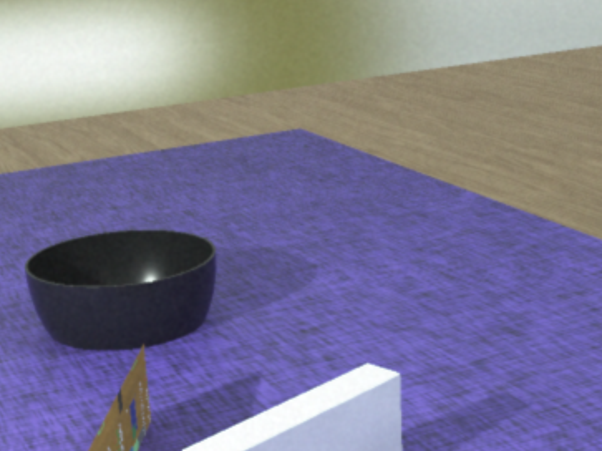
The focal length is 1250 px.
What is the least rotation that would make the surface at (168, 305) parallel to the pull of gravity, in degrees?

9°

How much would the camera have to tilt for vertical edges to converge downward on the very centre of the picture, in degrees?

74°

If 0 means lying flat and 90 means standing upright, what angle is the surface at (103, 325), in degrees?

76°

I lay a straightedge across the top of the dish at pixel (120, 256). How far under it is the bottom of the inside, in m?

0.050 m

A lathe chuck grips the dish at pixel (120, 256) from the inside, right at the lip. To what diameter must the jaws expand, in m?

0.142 m

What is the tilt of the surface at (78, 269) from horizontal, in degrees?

79°

